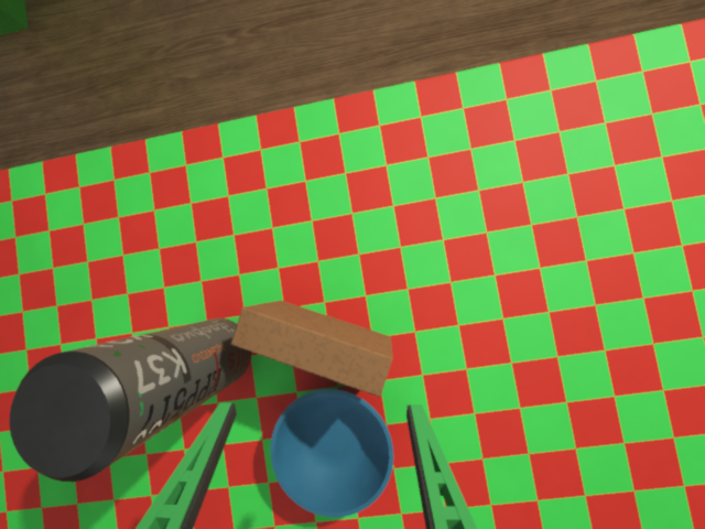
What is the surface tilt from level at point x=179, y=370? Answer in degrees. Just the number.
90

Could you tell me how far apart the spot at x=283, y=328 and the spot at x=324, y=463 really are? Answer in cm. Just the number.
13.0

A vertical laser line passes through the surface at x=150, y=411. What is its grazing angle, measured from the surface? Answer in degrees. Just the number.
0

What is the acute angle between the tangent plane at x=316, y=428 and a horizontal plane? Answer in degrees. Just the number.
0

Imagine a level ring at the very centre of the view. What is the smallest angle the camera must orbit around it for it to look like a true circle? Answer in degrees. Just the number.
6

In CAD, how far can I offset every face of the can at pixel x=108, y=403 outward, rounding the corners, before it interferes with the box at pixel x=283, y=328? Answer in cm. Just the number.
1.9

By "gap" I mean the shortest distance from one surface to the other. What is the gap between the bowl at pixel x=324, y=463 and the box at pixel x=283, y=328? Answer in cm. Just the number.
1.8

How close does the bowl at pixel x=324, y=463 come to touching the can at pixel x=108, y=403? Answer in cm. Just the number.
4.3

